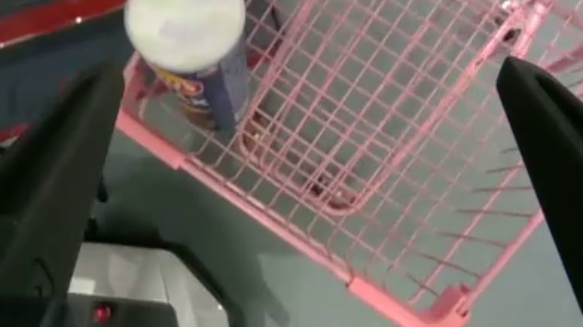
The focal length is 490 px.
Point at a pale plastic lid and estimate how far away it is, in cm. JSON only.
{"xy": [185, 14], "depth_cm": 26.9}
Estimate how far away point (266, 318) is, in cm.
106.8
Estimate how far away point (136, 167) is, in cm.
106.7
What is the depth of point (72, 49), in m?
1.02
